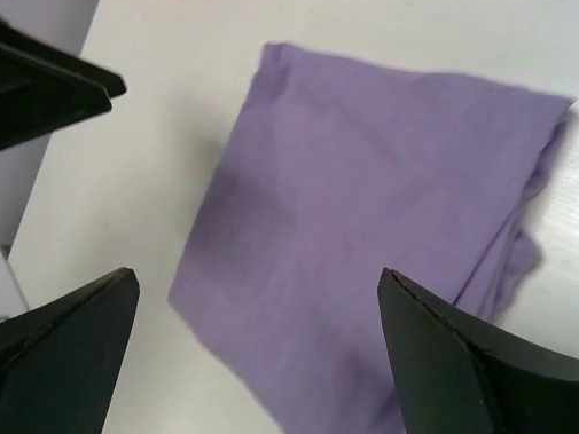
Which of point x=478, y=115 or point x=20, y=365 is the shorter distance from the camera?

point x=20, y=365

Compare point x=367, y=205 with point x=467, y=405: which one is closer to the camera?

point x=467, y=405

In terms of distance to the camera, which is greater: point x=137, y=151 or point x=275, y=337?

point x=137, y=151

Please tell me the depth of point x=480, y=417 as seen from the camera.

7.7 cm

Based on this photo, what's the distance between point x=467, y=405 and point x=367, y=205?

23.1 cm

